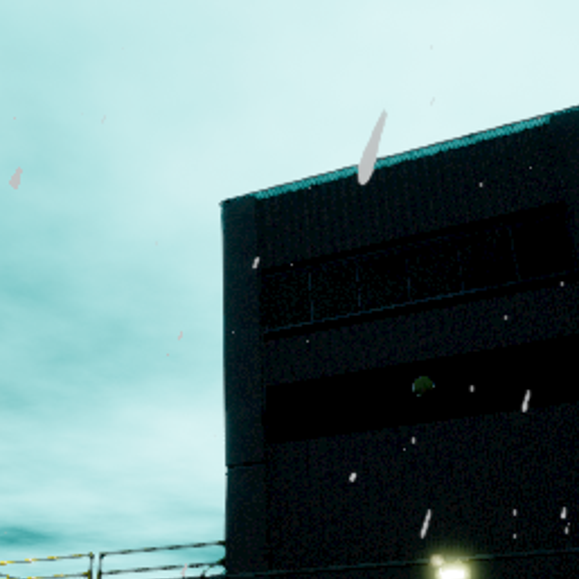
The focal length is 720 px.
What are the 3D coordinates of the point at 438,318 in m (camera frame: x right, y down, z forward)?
(3.24, 0.83, 16.85)

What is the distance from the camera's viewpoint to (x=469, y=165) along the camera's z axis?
18771 millimetres

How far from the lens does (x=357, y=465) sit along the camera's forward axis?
15487 mm

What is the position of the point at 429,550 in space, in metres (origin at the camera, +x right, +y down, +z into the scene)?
(2.80, 5.31, 14.14)

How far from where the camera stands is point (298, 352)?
1735 centimetres

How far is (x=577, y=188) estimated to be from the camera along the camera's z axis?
17389 millimetres

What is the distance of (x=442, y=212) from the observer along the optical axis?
60.0 feet

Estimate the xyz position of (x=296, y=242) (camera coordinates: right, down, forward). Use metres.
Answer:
(0.08, -1.00, 19.05)

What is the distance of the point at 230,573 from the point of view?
1467 cm

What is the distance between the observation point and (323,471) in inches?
614

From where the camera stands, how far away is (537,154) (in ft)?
60.4

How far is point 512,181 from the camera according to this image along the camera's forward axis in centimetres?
1821
